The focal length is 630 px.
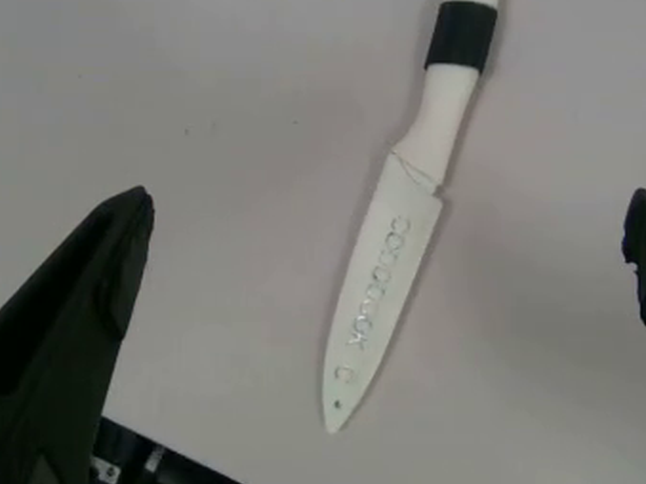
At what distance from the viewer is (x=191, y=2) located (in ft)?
0.848

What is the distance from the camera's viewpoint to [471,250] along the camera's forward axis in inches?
9.51

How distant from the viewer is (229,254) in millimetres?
261

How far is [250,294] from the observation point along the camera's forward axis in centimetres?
26.0

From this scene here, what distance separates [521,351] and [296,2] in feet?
0.538

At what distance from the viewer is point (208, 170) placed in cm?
26.1

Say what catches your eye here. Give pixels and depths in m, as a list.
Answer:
- knife (414, 214): 0.241 m

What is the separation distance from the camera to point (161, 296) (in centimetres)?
26.8

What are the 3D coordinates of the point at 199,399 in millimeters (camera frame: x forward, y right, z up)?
(267, -52, -66)

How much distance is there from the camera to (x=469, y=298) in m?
0.243

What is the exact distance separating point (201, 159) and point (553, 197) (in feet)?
0.465

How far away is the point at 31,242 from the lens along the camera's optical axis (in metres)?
0.279

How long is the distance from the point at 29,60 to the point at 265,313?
152 millimetres

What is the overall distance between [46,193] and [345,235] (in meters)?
0.133

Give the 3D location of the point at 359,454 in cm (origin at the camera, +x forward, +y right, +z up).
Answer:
(25.6, 1.4, -8.6)
